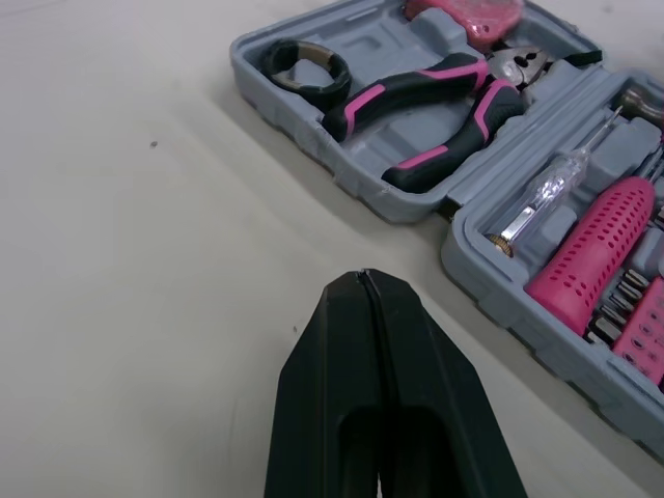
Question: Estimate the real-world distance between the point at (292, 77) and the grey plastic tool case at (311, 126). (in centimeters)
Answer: 3.4 centimeters.

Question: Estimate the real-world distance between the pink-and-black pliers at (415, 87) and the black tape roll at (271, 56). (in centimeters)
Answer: 6.7 centimeters.

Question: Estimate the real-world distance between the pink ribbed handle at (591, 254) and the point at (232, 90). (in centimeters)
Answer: 16.3 centimeters.

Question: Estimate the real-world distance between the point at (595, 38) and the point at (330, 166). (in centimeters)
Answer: 22.3 centimeters.

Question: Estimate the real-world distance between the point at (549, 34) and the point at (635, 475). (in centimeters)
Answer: 23.3 centimeters.

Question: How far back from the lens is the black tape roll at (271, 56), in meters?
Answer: 0.183 meters.

